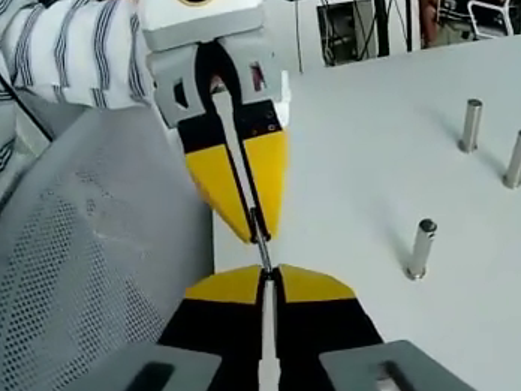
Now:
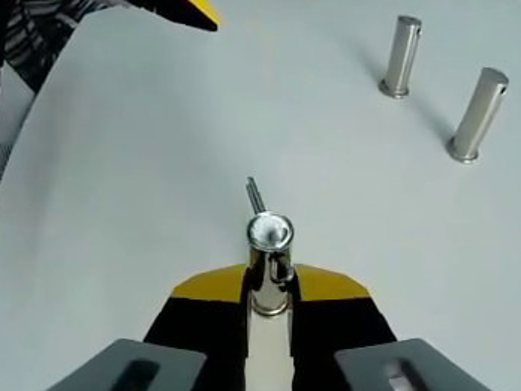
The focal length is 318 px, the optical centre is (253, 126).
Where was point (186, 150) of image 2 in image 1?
[352, 199]
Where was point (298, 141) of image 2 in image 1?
[417, 187]
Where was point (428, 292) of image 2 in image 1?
[497, 259]
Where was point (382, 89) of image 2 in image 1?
[460, 147]
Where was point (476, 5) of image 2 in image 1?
out of view
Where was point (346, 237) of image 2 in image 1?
[451, 236]
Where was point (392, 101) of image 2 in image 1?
[465, 154]
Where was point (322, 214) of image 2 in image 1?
[437, 226]
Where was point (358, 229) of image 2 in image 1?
[457, 231]
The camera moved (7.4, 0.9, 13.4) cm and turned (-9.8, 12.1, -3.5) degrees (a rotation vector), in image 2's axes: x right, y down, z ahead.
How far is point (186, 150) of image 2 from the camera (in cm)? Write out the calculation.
In image 1: (352, 199)
Lens distortion: too large to triangulate
Depth ≈ 19.9 cm
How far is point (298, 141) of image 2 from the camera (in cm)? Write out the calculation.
In image 1: (417, 187)
Lens distortion: too large to triangulate
Depth ≈ 20.3 cm
